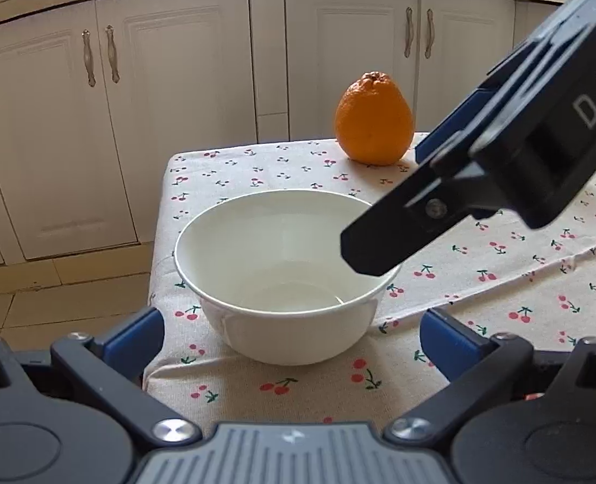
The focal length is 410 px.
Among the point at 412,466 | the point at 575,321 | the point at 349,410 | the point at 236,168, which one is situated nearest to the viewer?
the point at 412,466

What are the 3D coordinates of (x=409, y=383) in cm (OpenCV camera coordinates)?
(5.5, 7.0, 18.6)

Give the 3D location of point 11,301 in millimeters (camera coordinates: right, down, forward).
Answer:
(-906, 204, 1041)

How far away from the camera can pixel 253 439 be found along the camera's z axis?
0.190 ft

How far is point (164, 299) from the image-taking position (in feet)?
0.787

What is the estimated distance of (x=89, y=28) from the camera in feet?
2.520

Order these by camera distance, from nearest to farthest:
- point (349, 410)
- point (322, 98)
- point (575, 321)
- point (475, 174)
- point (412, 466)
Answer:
1. point (412, 466)
2. point (475, 174)
3. point (349, 410)
4. point (575, 321)
5. point (322, 98)

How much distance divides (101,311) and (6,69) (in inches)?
27.85

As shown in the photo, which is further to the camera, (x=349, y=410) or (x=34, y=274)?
(x=34, y=274)

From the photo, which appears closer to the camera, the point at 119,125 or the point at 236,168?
the point at 236,168

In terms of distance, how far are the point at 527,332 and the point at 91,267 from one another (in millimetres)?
1172

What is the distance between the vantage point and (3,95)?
0.777 metres

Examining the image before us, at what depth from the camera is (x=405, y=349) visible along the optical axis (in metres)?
0.206

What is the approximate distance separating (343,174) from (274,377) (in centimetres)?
24.6

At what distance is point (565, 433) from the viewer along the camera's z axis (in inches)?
1.98

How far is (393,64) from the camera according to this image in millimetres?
1027

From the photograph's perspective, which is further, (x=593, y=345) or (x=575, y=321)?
(x=575, y=321)

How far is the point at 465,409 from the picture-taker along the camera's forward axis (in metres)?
0.066

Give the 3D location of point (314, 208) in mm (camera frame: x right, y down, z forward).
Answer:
(10, -20, 238)

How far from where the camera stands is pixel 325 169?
15.76 inches

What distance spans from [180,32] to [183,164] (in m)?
0.614

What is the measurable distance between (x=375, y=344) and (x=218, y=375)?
83mm

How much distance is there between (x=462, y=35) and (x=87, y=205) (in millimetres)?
1187
